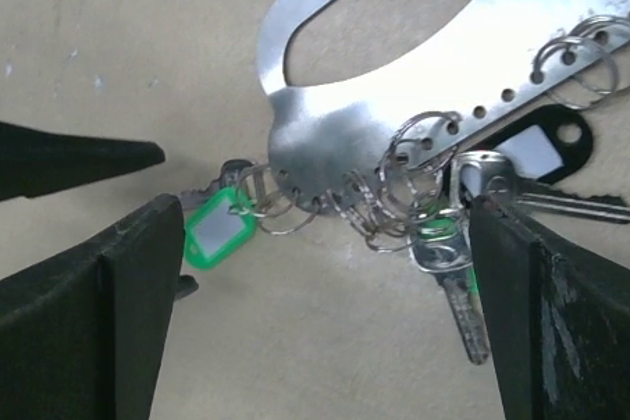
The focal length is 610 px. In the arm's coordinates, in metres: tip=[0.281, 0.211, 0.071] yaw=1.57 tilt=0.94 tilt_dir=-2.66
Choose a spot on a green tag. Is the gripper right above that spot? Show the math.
Green tag: pixel (220, 228)
Spot straight below the gripper: (425, 176)
Error right in the picture ≈ -0.088 m
Error up in the picture ≈ -0.027 m
Picture right, in the arm's axes = (cos(yaw), sin(yaw)) = (cos(1.57), sin(1.57)) = (0.001, 1.000)
Picture up, in the arm's axes = (-sin(yaw), cos(yaw)) = (-1.000, 0.001)
Move = error right * picture right + error up * picture up = -0.088 * (0.001, 1.000) + (-0.027) * (-1.000, 0.001) = (0.027, -0.088) m
New position = tip + move = (0.281, 0.211) + (0.027, -0.088) = (0.308, 0.123) m
Length of the move = sqrt(0.027^2 + (-0.088)^2) = 0.092 m
Lined up (within 0.02 m)? 0.092 >= 0.02, so no
